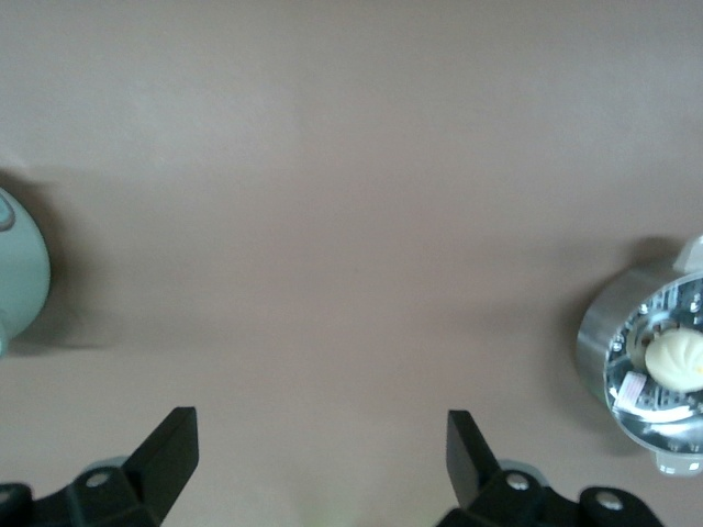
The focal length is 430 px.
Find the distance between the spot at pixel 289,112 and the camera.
20.6 inches
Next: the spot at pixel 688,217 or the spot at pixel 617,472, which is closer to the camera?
the spot at pixel 688,217
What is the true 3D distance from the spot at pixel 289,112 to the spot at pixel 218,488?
22.3 inches
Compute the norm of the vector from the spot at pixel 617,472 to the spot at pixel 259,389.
21.1 inches
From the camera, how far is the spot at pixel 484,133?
20.4 inches
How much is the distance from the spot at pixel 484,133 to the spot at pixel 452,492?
20.4 inches
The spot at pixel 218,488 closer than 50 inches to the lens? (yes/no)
yes
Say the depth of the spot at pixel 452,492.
25.0 inches
